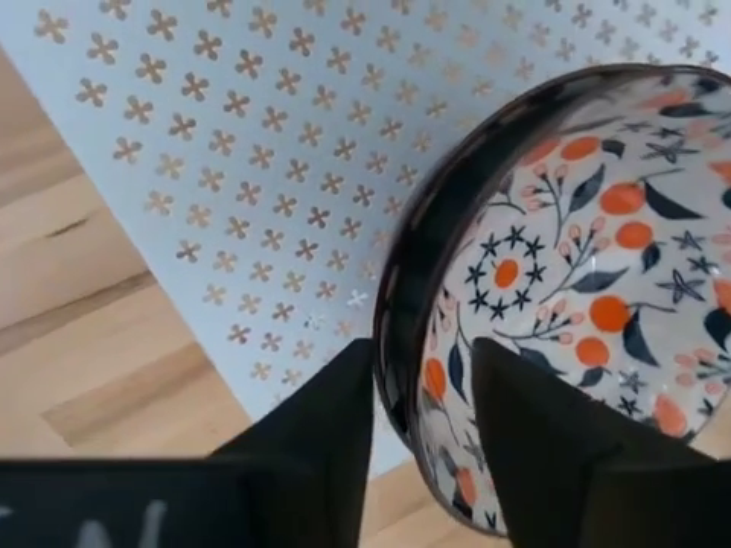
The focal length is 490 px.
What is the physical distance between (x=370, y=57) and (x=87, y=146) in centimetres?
8.1

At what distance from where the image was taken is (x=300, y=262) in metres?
0.159

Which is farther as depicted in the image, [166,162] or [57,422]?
[57,422]

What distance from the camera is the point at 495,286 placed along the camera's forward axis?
0.158m

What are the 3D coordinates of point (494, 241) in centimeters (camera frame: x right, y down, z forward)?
(4.0, -1.0, 15.0)

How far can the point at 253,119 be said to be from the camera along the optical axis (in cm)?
14.0

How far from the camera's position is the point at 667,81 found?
3.99 inches

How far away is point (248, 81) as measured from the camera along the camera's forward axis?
13.6 cm

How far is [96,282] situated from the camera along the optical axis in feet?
0.904

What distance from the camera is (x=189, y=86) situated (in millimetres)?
133

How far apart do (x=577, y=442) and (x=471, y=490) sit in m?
0.067

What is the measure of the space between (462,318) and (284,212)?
0.212 ft

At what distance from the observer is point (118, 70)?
0.417ft

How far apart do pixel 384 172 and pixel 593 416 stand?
10.6 cm

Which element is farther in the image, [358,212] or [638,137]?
[358,212]

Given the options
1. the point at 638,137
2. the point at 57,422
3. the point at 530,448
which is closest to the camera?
the point at 530,448

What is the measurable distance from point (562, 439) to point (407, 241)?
0.049m

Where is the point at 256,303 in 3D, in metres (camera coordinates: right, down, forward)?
(-0.035, 0.010, 0.160)

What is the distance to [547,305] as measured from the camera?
0.546 ft

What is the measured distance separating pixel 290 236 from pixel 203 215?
26 millimetres

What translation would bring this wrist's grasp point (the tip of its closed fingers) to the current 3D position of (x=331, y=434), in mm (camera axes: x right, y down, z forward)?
(-18, 1, -45)

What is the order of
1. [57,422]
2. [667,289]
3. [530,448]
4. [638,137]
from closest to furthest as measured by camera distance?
[530,448], [638,137], [667,289], [57,422]

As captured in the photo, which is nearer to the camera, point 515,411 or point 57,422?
point 515,411

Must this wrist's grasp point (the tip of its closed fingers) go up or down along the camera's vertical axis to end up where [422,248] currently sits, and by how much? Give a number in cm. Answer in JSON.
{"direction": "up", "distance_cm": 2.5}

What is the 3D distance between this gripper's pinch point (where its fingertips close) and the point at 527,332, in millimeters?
73

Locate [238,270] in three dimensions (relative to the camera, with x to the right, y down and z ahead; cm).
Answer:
(-3.9, -0.1, 15.4)

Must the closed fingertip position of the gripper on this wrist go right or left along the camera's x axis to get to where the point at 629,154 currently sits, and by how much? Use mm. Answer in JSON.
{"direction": "right", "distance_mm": 61}
